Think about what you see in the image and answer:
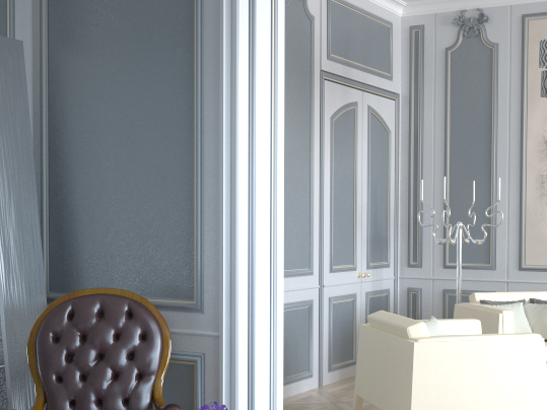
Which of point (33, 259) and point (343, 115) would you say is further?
point (343, 115)

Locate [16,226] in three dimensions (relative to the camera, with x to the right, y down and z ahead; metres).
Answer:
(-0.98, 0.09, 3.58)

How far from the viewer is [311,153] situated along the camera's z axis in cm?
577

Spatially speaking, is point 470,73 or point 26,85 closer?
point 26,85

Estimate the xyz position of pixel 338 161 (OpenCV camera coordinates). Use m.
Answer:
(0.44, -0.29, 6.09)

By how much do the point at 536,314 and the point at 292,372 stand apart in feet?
5.35

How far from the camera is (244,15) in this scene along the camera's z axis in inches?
132

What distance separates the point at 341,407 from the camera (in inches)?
204

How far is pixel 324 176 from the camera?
592 centimetres

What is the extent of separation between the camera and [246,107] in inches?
132

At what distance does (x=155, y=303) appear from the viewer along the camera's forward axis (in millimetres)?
3461

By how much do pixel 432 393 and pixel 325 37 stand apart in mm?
2786

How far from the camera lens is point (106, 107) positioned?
363cm

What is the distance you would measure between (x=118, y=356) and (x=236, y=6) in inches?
52.3

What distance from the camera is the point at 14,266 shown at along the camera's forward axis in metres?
3.54

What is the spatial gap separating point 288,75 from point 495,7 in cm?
192

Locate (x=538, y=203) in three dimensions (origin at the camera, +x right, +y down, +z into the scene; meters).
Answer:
(1.89, -0.01, 6.32)

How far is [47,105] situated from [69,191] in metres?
0.37

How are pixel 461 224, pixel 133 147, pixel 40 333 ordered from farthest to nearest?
pixel 461 224, pixel 133 147, pixel 40 333

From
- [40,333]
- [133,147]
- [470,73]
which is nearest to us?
[40,333]

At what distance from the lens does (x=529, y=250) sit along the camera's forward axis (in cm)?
634

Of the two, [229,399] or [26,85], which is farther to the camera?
[26,85]

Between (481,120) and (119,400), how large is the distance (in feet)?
13.6
